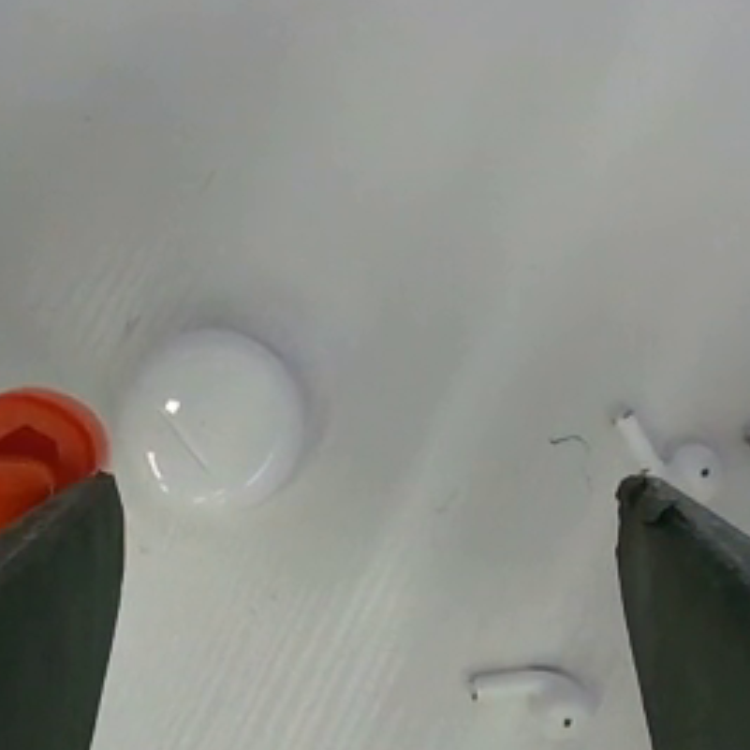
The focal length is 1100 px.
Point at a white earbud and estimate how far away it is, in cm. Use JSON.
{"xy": [546, 692], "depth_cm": 29.3}
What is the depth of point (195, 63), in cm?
30.5
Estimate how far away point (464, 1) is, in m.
0.306
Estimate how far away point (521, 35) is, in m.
0.305
